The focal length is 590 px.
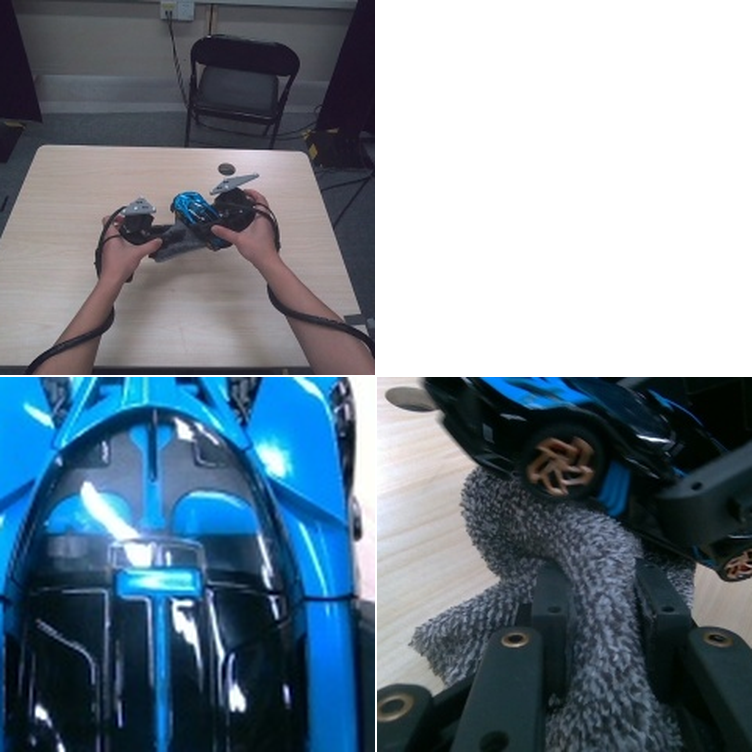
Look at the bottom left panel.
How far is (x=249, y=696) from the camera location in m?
0.079

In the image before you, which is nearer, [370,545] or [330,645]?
[330,645]

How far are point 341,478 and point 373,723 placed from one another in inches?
1.35

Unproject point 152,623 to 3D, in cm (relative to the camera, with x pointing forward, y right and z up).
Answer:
(7.7, -0.5, -0.8)

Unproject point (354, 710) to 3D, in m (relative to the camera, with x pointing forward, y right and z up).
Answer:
(0.084, 0.022, -0.020)

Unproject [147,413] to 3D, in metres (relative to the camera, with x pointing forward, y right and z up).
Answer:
(0.086, -0.006, 0.022)

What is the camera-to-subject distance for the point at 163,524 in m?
0.081

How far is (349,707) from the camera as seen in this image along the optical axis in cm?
8.3

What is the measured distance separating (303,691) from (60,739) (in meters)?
0.034

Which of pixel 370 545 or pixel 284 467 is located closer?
pixel 284 467

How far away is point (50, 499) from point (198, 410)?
0.025 meters

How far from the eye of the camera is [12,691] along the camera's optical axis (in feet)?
0.253

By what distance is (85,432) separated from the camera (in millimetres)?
84

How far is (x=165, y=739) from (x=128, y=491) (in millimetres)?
34

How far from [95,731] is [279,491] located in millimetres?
41

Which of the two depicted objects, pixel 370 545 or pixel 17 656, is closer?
pixel 17 656

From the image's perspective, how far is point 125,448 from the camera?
0.085m

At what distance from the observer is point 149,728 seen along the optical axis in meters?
0.076

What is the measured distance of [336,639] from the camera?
84 mm

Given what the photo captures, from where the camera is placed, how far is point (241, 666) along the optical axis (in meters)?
0.079
